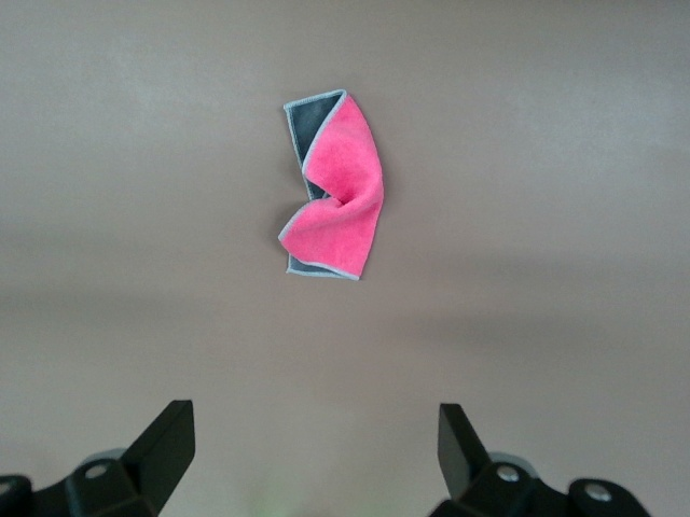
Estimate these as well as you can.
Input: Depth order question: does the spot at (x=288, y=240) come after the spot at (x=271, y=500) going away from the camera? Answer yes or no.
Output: No
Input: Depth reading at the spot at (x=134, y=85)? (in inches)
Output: 19.9 in
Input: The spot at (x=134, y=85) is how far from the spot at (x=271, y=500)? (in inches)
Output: 24.5 in
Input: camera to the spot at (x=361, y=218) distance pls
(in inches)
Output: 20.9 in
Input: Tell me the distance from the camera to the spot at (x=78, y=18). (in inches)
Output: 19.2 in
